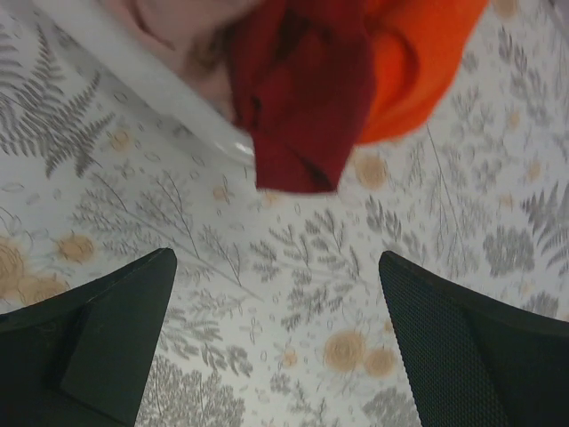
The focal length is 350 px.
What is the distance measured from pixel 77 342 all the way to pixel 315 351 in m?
0.252

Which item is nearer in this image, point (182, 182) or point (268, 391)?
point (182, 182)

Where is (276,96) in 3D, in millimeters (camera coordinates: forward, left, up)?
(161, 1, 56)

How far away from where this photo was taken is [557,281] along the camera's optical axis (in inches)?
14.75

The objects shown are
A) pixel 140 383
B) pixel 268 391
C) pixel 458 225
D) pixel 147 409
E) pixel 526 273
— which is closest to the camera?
pixel 140 383

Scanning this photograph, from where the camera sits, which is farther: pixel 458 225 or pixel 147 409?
pixel 458 225

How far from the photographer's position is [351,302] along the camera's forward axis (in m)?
0.306

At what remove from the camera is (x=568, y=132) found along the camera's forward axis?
353mm

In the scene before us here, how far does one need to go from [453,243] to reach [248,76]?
0.872 ft

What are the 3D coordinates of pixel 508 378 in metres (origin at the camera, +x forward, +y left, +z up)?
(0.066, -0.044, -0.031)

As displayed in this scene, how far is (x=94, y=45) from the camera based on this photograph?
0.457 ft

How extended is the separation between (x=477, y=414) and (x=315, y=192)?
115mm

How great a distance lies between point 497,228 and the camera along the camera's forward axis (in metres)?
0.342

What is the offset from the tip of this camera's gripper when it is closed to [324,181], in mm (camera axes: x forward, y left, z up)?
(18, -24, 35)

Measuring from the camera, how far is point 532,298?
0.367m

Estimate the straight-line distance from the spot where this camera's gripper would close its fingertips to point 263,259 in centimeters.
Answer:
13.2

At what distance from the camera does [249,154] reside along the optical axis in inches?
6.37

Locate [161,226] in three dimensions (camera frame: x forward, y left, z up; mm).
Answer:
(255, 85, -7)

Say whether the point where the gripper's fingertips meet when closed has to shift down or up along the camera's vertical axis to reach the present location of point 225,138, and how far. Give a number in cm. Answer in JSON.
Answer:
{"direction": "up", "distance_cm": 5.4}

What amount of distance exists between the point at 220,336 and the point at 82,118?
0.189 meters

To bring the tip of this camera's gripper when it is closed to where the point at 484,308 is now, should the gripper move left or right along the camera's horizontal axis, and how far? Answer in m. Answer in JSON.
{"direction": "right", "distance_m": 0.052}

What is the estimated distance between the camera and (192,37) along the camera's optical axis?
0.137 m

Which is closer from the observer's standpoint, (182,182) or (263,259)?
(182,182)

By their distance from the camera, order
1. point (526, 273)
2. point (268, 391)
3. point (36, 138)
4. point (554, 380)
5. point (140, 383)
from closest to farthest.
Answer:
1. point (554, 380)
2. point (140, 383)
3. point (36, 138)
4. point (268, 391)
5. point (526, 273)

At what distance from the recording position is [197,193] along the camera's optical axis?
0.851 ft

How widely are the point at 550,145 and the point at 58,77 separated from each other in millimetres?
438

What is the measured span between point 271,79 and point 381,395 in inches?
11.98
